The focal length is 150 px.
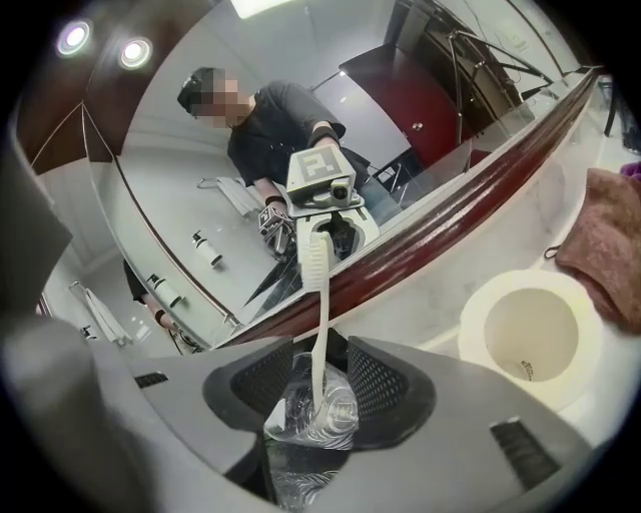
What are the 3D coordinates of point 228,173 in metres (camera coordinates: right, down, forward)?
(-0.855, -0.790, 1.146)

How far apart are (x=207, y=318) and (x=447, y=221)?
27.89 inches

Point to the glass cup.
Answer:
(318, 421)

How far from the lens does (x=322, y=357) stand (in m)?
0.099

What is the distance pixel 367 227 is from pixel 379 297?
101 mm

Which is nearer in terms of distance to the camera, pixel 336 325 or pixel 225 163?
pixel 336 325

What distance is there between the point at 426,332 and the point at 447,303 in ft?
0.131

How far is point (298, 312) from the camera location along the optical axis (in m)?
0.131

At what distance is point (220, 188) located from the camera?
0.922 metres

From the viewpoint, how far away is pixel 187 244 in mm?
539

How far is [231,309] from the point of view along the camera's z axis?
0.570m

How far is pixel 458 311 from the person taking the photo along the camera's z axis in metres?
0.108

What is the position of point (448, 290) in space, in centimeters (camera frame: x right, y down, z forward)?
(10.2, 2.4, 10.0)

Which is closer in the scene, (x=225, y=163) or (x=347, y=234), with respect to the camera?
(x=347, y=234)

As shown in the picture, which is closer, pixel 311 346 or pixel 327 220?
pixel 311 346

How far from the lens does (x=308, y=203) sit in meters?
0.202

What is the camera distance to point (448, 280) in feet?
0.316

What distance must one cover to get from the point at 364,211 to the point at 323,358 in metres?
0.174
